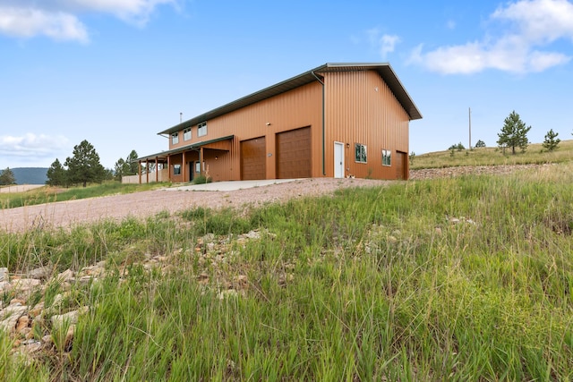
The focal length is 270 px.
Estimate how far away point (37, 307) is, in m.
1.876
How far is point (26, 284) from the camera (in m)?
2.336
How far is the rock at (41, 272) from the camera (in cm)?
270.9
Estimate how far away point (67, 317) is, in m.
1.692
